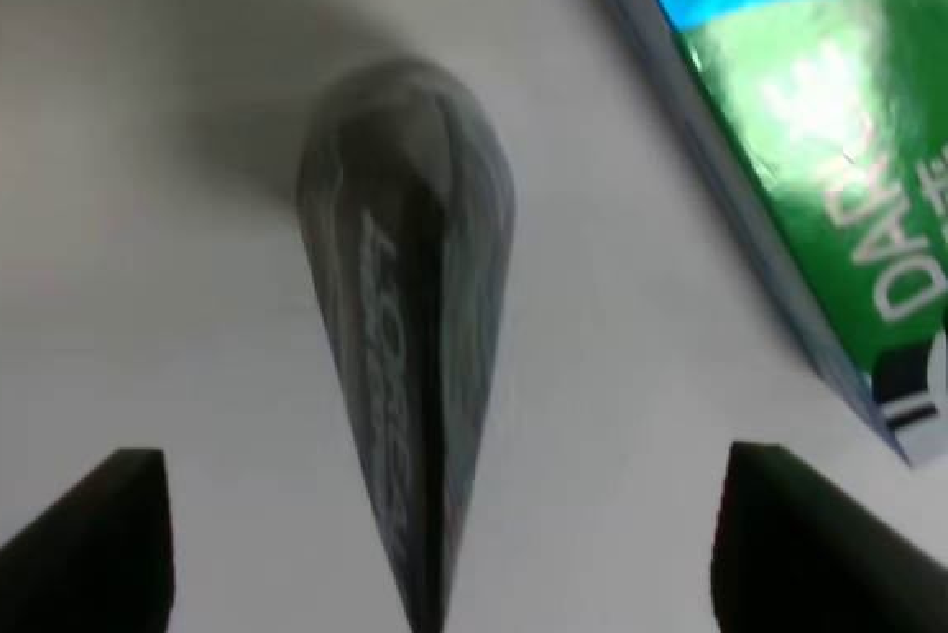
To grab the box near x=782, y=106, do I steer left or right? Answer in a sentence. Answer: Horizontally, the box near x=782, y=106 is offset from the gripper to the right.
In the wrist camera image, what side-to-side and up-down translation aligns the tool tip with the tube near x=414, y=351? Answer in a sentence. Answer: You point straight at the tube near x=414, y=351 after moving 0.2 inches to the left and 0.6 inches up.
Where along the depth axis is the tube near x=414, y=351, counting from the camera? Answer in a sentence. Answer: The tube near x=414, y=351 has a depth from the camera of 5.1 inches.
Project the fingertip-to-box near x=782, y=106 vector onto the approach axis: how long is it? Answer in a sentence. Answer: Along the gripper's pointing direction, the box near x=782, y=106 lies ahead of the fingertips by 4.0 inches.
